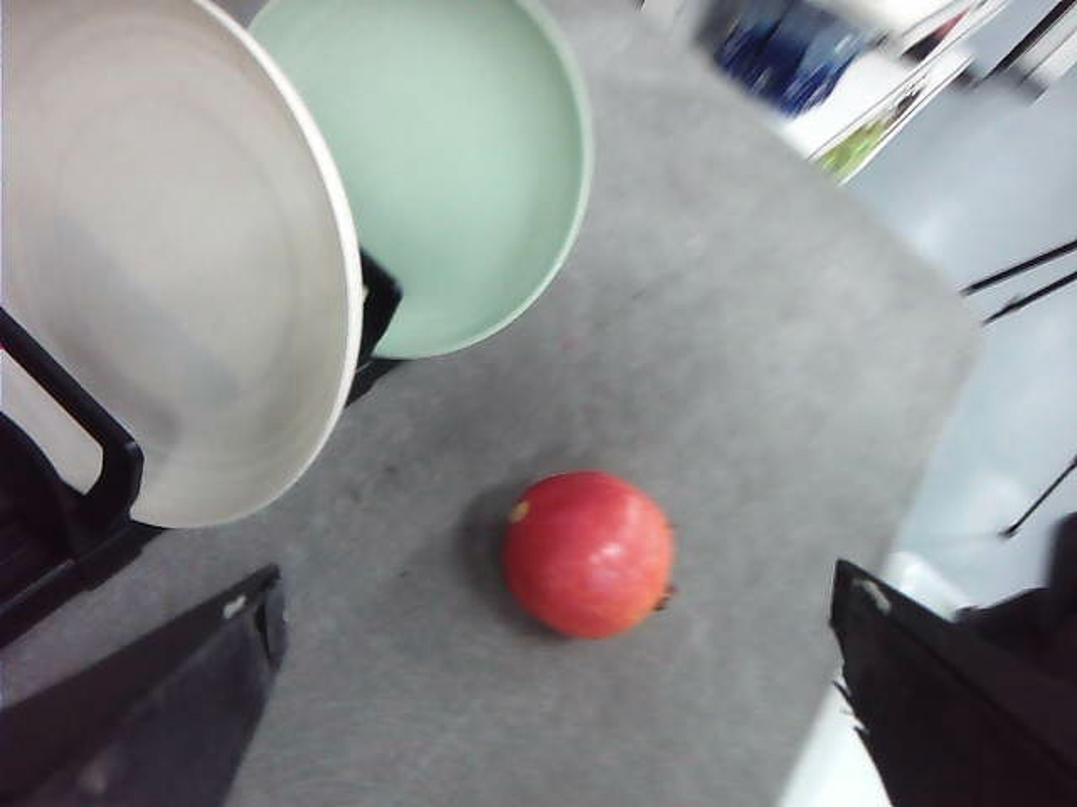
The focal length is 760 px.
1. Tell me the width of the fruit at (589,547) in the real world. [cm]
8.0 centimetres
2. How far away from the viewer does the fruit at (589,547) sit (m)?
0.346 metres
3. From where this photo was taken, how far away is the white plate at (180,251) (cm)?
30.0 centimetres
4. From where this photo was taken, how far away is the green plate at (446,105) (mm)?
402 millimetres
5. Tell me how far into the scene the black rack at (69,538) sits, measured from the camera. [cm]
29.9 centimetres
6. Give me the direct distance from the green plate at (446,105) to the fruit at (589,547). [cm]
24.0 centimetres
